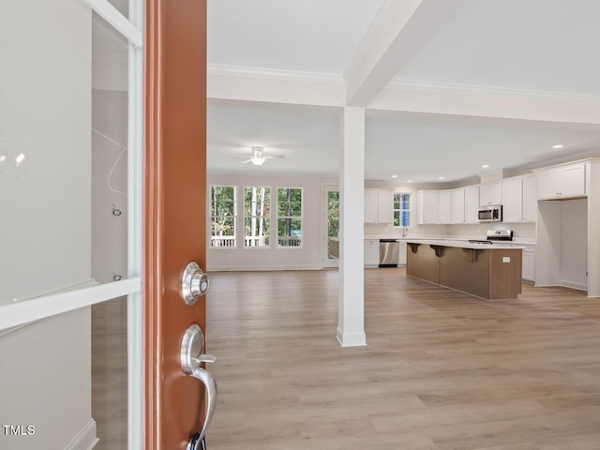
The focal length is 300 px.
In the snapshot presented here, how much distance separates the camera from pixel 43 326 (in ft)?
1.11

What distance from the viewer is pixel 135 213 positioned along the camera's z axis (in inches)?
18.2

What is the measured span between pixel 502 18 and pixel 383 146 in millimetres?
3185

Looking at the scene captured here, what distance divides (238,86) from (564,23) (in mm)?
2549

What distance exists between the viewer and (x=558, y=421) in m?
1.84

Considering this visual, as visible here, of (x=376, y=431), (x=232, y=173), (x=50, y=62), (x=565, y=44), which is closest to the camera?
(x=50, y=62)

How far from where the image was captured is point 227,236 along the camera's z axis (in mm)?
8055

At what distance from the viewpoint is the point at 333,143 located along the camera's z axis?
507cm

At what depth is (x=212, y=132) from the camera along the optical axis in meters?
4.51

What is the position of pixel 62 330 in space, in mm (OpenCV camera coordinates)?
(-292, 130, 367)

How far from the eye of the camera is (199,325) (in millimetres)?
617

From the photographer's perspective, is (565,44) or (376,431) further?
(565,44)

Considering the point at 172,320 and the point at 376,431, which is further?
the point at 376,431

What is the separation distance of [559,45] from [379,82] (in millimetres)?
1464

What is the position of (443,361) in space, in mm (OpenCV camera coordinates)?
(1269, 1203, 2635)

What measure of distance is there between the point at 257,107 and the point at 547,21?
2315 millimetres

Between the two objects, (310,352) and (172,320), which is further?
(310,352)

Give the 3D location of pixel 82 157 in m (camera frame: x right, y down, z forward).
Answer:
(-0.30, -0.09, 0.41)

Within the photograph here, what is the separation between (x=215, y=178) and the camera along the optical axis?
26.1 feet

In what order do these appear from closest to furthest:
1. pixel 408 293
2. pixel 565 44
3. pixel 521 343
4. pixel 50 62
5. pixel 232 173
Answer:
pixel 50 62
pixel 565 44
pixel 521 343
pixel 408 293
pixel 232 173

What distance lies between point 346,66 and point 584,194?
5.14 m

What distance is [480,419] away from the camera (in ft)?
6.05

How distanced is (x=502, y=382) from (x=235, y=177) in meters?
7.10
